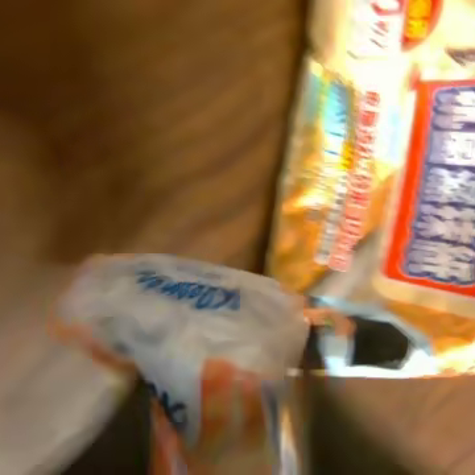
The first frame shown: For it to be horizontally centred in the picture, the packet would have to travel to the left.
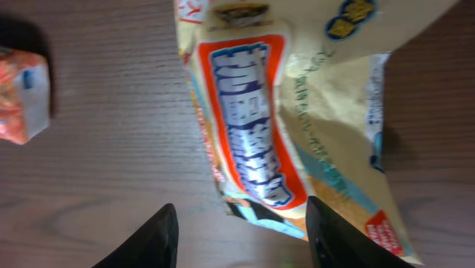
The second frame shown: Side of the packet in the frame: left.
